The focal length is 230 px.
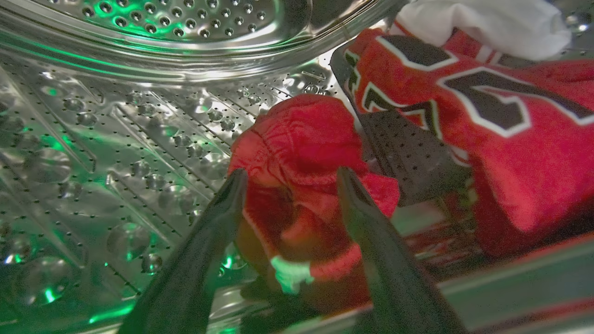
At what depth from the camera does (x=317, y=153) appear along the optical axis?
0.432 ft

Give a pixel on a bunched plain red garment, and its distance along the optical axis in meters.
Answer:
[301,138], 0.131 meters

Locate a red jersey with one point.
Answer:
(510, 138)
